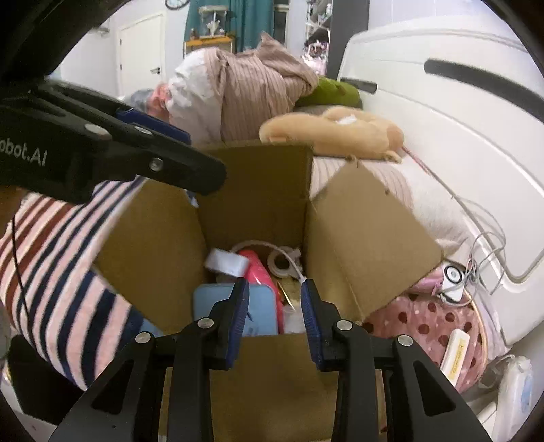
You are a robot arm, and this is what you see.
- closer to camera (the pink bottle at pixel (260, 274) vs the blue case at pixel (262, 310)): The blue case.
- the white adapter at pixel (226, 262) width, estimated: 1.1 in.
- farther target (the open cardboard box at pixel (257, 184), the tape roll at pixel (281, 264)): The tape roll.
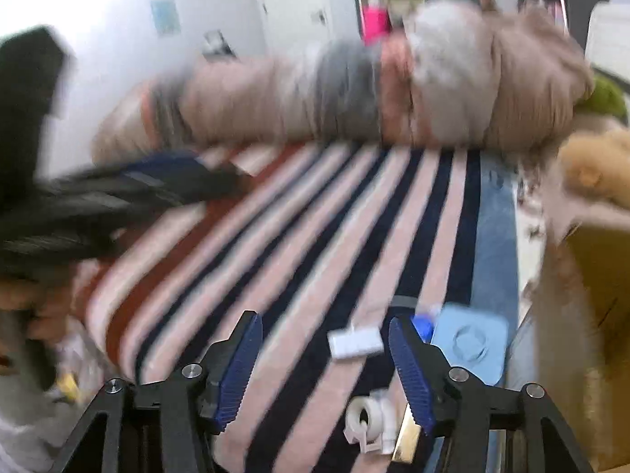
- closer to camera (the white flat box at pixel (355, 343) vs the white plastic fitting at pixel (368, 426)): The white plastic fitting.
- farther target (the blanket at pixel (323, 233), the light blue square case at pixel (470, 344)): The blanket.
